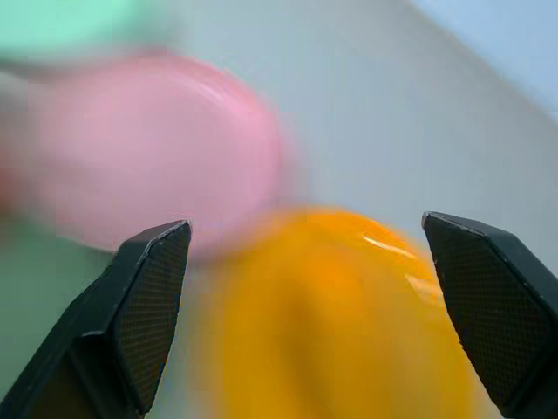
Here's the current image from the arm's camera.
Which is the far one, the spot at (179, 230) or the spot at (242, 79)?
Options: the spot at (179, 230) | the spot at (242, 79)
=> the spot at (242, 79)
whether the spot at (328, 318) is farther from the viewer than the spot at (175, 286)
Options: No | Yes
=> Yes
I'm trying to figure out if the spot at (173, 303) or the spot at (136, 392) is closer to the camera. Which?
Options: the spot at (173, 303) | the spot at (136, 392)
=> the spot at (136, 392)
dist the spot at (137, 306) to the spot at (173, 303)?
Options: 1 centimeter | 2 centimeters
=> 2 centimeters
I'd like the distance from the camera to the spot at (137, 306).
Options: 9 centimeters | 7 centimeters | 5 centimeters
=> 7 centimeters
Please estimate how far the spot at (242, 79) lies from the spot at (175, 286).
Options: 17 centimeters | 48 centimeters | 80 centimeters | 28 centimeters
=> 28 centimeters
